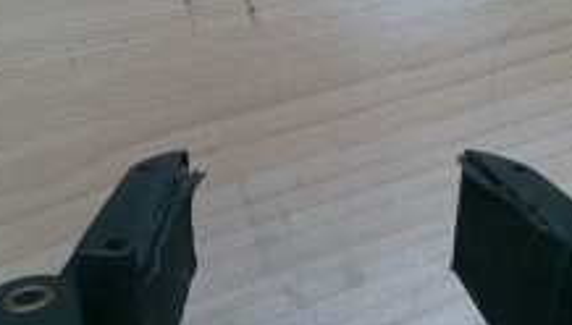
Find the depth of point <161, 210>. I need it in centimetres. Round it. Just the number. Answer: 8
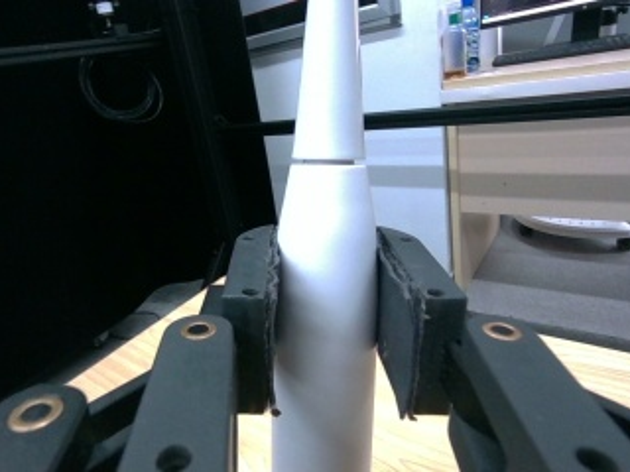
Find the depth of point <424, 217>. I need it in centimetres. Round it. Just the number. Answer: 140
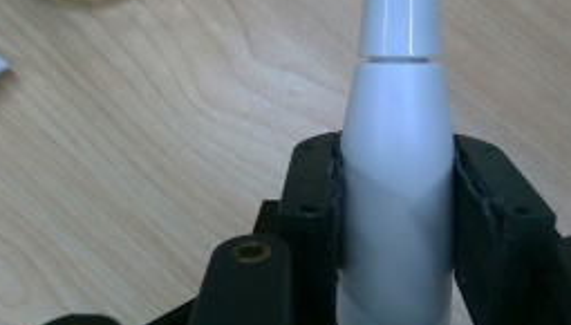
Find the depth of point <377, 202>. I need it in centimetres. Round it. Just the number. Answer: 9
